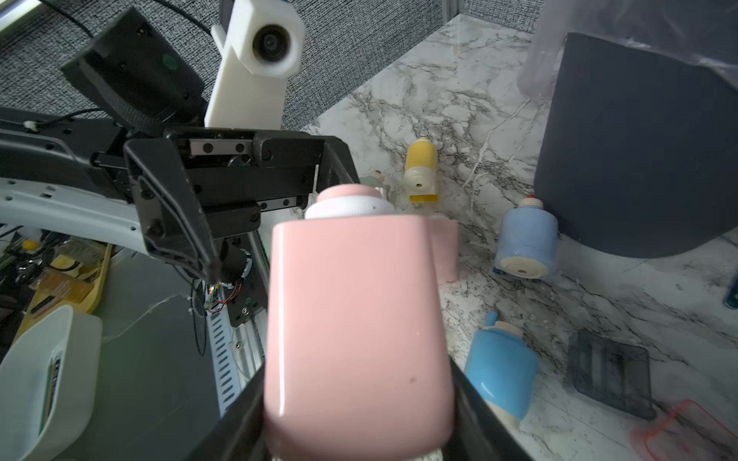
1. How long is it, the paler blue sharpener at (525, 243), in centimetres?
roughly 9.4cm
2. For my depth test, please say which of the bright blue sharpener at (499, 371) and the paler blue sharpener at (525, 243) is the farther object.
the paler blue sharpener
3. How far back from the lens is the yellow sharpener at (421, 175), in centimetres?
roughly 37.2cm
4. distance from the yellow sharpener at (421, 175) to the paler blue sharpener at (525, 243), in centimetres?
roughly 15.6cm
